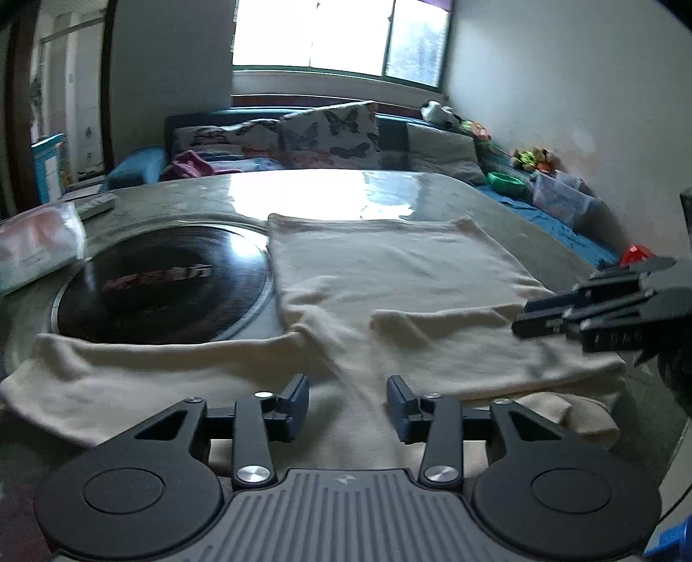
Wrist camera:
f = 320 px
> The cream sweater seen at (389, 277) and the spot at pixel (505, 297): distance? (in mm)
Somewhere around 123 millimetres.
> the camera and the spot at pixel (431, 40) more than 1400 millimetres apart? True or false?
True
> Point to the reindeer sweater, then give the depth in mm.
I don't see any reindeer sweater in this image.
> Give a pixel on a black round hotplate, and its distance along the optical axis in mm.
(164, 294), 249 millimetres
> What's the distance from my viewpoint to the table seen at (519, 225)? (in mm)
Somewhere near 507 millimetres.
